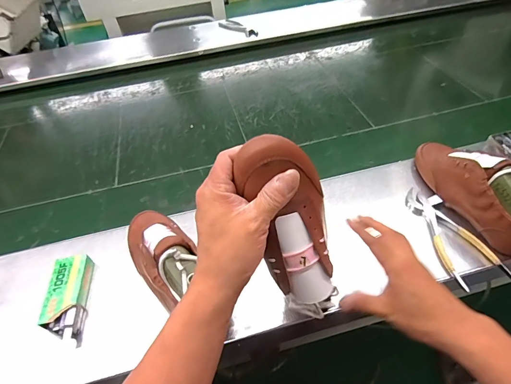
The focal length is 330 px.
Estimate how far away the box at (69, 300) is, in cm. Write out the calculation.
Edge pixels: (79, 254), (60, 338)
True span ≈ 12.7 cm
Span in pixels = √((79 - 60)² + (338 - 254)²) = 86 px
Distance from the camera = focal length · true span / span in pixels = 330 · 12.7 / 86 = 48.7 cm
